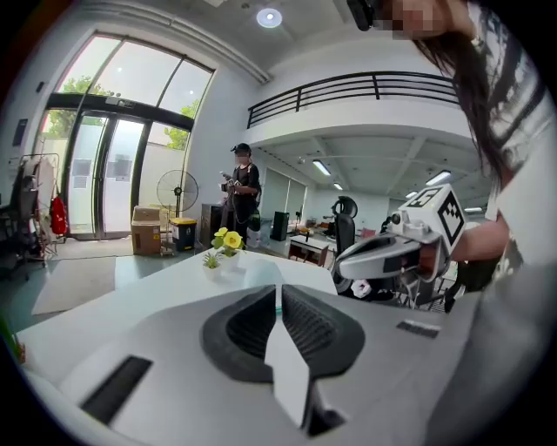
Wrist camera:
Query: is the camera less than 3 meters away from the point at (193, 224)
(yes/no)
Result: yes
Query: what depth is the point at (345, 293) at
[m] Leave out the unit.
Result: 0.87
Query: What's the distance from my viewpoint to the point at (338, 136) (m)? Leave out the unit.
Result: 2.25
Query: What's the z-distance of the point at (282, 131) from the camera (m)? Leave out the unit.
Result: 2.22
